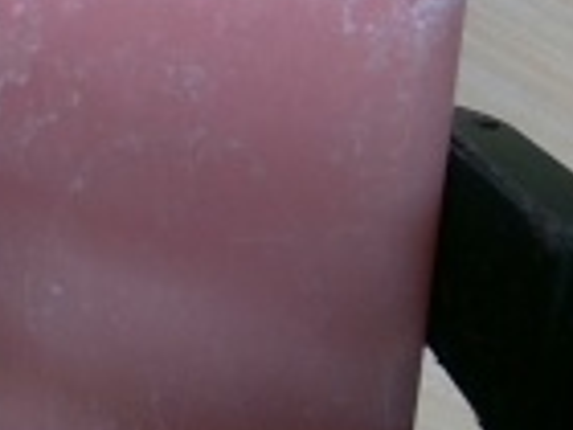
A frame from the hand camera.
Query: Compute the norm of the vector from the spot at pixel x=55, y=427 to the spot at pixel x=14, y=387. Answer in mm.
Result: Roughly 6 mm in a straight line.
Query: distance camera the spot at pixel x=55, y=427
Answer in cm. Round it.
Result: The spot at pixel x=55, y=427 sits about 9 cm away.
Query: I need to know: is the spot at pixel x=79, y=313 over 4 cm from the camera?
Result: Yep.
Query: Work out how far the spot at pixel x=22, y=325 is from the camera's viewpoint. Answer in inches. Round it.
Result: Estimated at 3 in.
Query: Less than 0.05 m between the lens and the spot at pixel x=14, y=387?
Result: Nope.
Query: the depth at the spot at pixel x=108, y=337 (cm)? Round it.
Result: Close to 8 cm.
